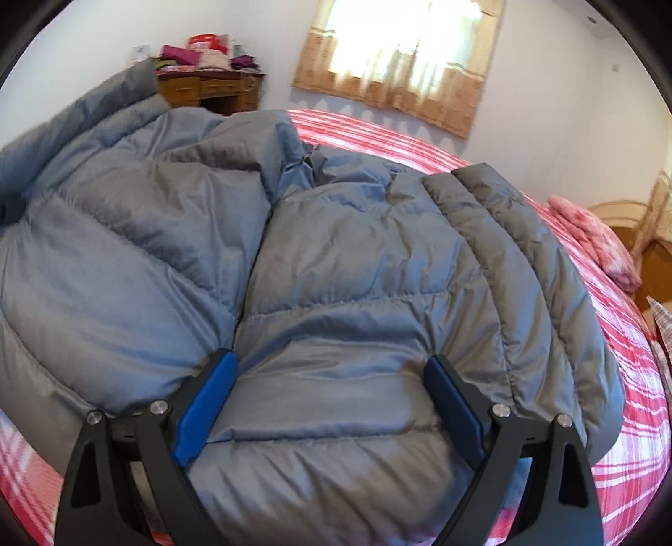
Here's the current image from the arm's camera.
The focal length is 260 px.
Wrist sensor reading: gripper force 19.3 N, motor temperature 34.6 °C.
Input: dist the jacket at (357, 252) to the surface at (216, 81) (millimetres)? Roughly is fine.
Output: 2057
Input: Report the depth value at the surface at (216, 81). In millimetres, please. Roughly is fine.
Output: 1299
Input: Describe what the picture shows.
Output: Two gripper fingers are at a puffy grey quilted item on a bed with a pink and white cover, in a bedroom with a curtained window and wooden furniture.
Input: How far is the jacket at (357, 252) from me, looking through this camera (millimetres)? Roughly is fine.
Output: 128
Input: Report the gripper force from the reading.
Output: The gripper force is 19.3 N.
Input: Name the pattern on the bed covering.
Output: Pink and white plaid
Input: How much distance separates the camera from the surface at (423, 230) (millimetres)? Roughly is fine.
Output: 146
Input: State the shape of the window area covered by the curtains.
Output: It is roughly rectangular.
